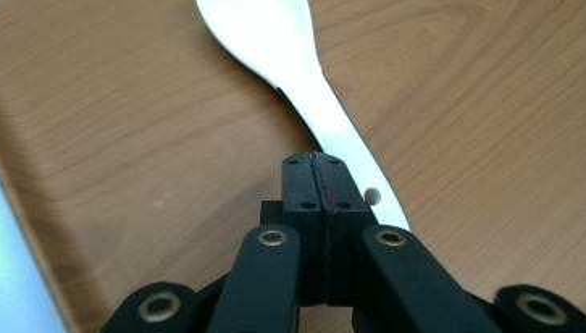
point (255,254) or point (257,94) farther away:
Point (257,94).
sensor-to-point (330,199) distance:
9 cm.
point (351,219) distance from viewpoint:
8 cm.
